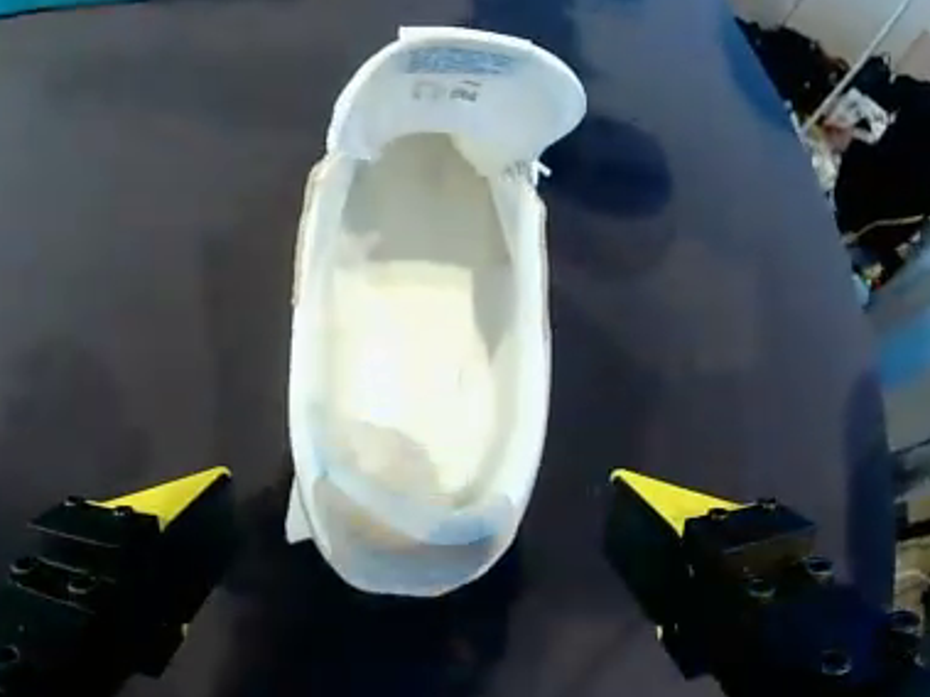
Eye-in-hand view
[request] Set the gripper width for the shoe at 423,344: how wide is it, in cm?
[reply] 8.6 cm
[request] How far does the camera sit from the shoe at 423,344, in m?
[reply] 0.247 m
